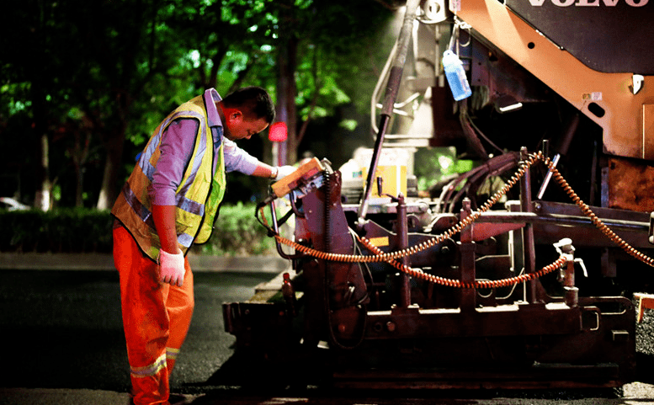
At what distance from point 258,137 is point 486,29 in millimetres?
19358

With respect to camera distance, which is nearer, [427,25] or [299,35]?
[427,25]

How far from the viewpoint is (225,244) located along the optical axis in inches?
447

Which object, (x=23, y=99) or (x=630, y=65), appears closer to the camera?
(x=630, y=65)

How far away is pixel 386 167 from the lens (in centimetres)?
418

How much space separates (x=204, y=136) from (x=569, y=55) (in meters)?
2.66

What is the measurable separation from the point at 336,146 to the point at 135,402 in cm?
2166

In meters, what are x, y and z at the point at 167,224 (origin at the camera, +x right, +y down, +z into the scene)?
(-0.82, 0.11, 2.73)

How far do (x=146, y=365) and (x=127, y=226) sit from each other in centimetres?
77

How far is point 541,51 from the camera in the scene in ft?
12.5

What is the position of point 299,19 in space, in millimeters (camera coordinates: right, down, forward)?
(-546, -3589, 10438)

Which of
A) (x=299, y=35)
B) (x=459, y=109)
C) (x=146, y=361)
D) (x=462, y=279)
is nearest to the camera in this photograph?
(x=146, y=361)

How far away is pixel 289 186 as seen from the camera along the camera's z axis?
3.33 meters

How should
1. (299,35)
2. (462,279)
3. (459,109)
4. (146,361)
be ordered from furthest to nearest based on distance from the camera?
(299,35), (459,109), (462,279), (146,361)

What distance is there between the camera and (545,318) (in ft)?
11.2

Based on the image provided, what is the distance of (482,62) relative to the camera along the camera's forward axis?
13.6 feet

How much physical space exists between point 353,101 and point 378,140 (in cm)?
1572

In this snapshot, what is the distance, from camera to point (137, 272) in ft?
9.59

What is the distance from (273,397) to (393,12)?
11281mm

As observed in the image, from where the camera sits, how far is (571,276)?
11.3 ft

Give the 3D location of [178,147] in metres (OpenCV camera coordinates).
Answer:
(-0.78, -0.29, 2.78)

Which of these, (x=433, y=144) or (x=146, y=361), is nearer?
(x=146, y=361)

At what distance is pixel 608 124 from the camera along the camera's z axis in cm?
379
